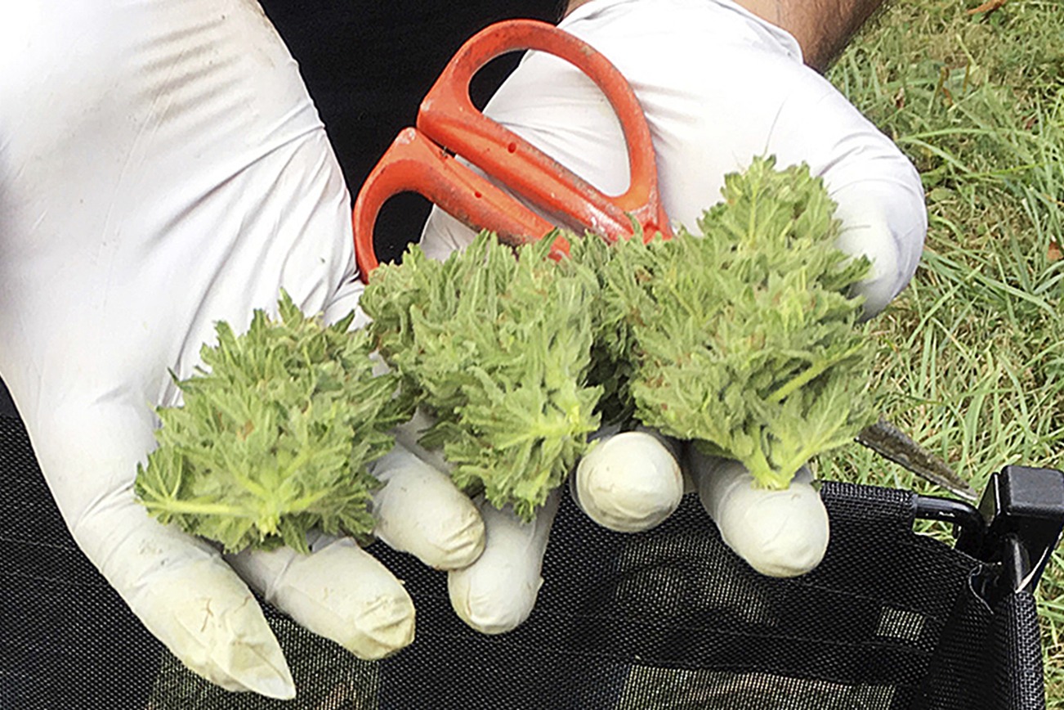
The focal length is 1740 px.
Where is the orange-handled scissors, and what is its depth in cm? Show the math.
Pixel: (510, 156)
Endpoints: (377, 163), (652, 148)
Size in pixels = √((652 − 377)² + (163 − 148)²) = 275 px
Actual size ≈ 8.5 cm
Distance from the camera = focal length × actual size ÷ size in pixels = 1740 × 8.5 ÷ 275 = 53.8 cm
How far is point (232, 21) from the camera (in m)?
0.55
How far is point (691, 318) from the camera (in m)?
0.43
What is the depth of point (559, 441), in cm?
41.7
